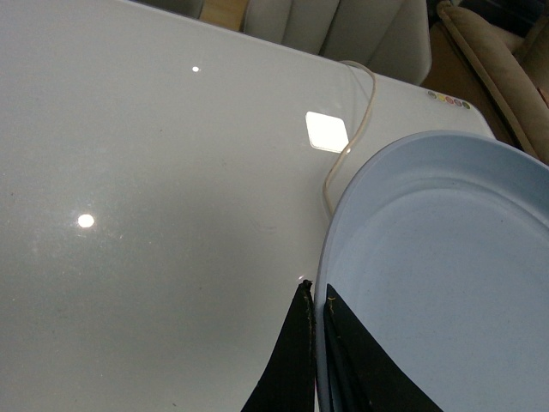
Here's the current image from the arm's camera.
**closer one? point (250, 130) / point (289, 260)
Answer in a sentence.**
That would be point (289, 260).

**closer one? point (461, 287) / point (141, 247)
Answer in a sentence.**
That would be point (461, 287).

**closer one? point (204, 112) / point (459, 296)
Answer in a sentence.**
That would be point (459, 296).

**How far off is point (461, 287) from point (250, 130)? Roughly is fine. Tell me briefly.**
Somewhere around 41 cm.

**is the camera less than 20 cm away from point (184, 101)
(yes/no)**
no

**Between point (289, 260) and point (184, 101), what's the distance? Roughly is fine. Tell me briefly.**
About 27 cm, straight-line.

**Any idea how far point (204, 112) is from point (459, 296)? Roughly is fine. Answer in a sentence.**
It's about 43 cm.

